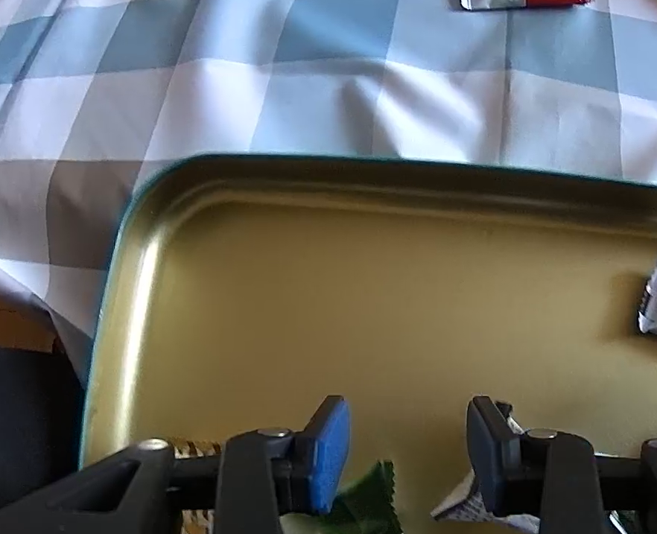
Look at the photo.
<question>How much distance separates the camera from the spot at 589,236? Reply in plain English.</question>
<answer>The spot at 589,236 has a depth from the camera of 229mm.</answer>
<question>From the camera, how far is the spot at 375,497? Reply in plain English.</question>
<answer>The distance from the camera to the spot at 375,497 is 180mm.</answer>
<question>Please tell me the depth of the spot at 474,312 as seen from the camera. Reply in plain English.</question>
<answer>The estimated depth of the spot at 474,312 from the camera is 230mm.</answer>
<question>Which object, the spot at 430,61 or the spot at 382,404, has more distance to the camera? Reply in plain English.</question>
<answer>Ranking the spot at 430,61 and the spot at 382,404 by depth, the farther comes out as the spot at 430,61.</answer>
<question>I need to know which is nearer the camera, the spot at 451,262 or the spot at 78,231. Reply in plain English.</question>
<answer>Comparing how far the spot at 451,262 and the spot at 78,231 are from the camera, the nearer is the spot at 451,262.</answer>
